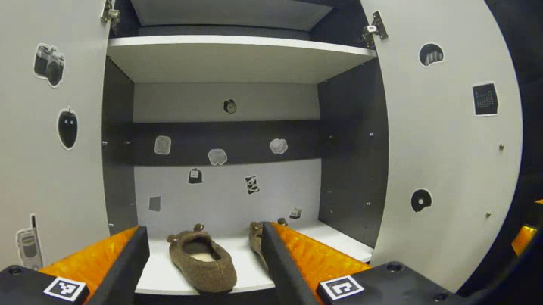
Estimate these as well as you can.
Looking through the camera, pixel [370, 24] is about 41.2cm away.
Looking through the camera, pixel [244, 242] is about 57.5cm away.
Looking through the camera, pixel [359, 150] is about 54.2cm away.
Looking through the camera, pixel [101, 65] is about 25.5cm away.
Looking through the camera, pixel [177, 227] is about 57.8cm away.
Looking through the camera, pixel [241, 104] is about 59.0cm away.
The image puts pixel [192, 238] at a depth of 41.6cm.
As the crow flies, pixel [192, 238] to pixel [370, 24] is 59.5cm.
